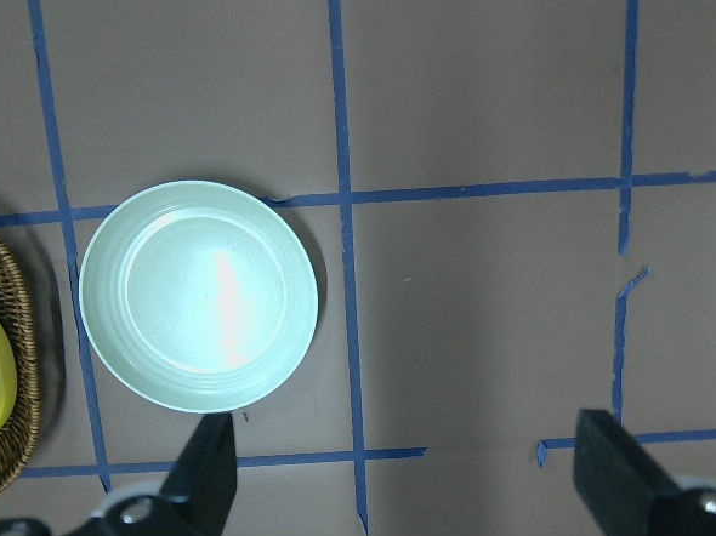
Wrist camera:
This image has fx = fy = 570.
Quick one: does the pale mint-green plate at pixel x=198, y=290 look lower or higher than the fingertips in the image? In the image, the pale mint-green plate at pixel x=198, y=290 appears higher than the fingertips.
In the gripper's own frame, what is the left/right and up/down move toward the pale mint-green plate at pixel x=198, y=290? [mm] Move 161 mm left and 31 mm down.
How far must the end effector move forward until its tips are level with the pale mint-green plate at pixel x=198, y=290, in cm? Around 32.7 cm to go.
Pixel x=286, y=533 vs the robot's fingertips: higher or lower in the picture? Pixel x=286, y=533 is lower in the picture.
